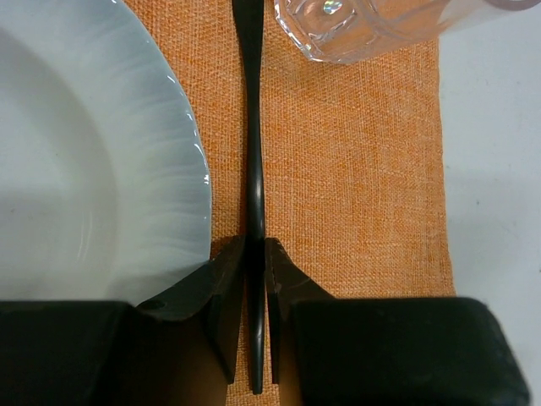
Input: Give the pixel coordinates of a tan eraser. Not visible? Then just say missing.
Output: missing
Input: Estimate how far from the lens the spot at 57,131 is.
Output: 0.104 m
Input: Quick check: how far is the spot at 521,181 from the spot at 204,140?
Output: 0.290 m
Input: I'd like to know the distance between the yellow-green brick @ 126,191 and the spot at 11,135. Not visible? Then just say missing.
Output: missing
Input: nearer the camera? the spot at 526,130 or the black knife @ 253,127
Not visible? Then just say missing.
Output: the black knife @ 253,127
